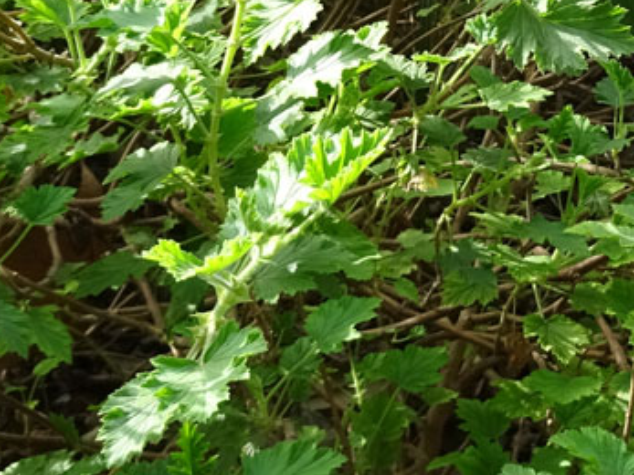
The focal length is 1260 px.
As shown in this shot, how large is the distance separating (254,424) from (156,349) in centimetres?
75

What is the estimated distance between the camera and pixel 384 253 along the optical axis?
6.25 ft

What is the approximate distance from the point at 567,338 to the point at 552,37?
1.51 ft

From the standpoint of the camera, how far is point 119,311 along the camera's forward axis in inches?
80.4

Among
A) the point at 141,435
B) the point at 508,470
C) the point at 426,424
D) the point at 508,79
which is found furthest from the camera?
the point at 508,79

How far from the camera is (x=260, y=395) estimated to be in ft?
4.88

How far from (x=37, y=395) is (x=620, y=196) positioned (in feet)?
3.45

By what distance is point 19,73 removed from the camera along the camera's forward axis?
80.5 inches

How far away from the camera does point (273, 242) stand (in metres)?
1.27

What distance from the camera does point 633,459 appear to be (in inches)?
57.9

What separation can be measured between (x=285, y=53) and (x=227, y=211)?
854 millimetres

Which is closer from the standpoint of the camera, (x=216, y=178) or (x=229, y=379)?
(x=229, y=379)

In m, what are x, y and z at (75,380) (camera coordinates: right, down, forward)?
(-0.43, 0.26, 2.23)

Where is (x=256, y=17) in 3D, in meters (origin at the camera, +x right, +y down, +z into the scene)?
(-0.07, -0.26, 1.51)

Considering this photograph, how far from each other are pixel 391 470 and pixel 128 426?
2.13ft

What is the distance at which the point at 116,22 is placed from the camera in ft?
4.83

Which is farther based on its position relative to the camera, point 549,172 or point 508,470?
point 549,172

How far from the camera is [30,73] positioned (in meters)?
1.95

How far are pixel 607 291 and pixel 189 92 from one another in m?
0.64

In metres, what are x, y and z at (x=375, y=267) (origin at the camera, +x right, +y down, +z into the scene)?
(0.08, 0.04, 1.70)

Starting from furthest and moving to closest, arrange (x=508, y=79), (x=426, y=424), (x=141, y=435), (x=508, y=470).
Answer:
(x=508, y=79) > (x=426, y=424) > (x=508, y=470) > (x=141, y=435)

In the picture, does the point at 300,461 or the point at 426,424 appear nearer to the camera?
the point at 300,461

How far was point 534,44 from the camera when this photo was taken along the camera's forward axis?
1.50 metres
